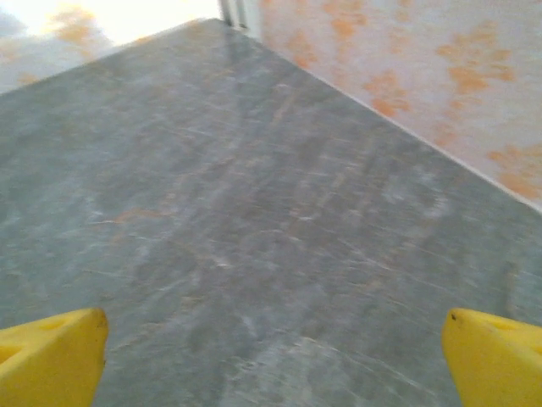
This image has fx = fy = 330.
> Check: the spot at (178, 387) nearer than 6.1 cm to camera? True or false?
false
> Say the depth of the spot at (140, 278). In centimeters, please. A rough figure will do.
19 cm
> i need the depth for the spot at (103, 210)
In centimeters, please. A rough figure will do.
23 cm
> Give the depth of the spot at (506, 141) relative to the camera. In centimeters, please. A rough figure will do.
25 cm
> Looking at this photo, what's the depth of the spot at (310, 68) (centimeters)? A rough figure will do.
41 cm
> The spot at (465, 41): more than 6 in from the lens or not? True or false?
true
